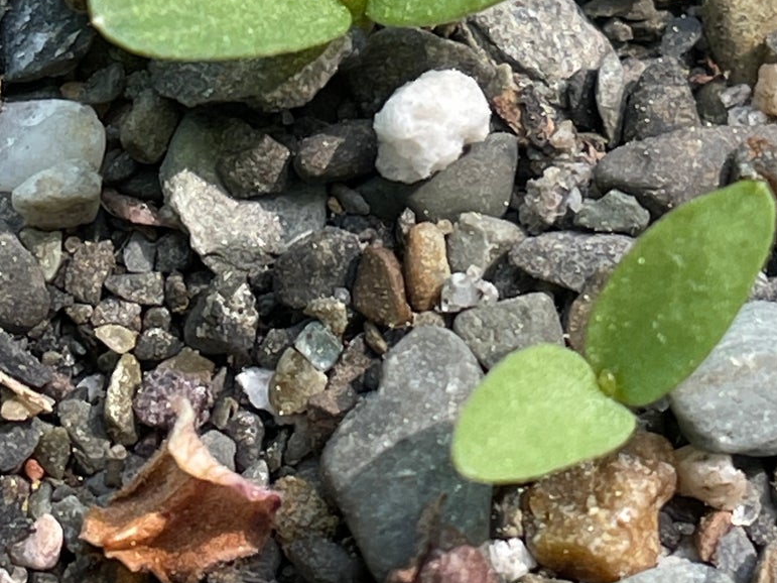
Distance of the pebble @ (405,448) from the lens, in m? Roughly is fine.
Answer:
~0.11 m
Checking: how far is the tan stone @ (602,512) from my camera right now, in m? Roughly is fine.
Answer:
~0.11 m
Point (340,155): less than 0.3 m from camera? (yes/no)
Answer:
yes
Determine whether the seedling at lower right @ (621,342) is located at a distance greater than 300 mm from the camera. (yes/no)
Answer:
no
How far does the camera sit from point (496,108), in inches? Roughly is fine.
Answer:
~5 in
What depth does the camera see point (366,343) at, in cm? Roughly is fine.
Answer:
~12 cm
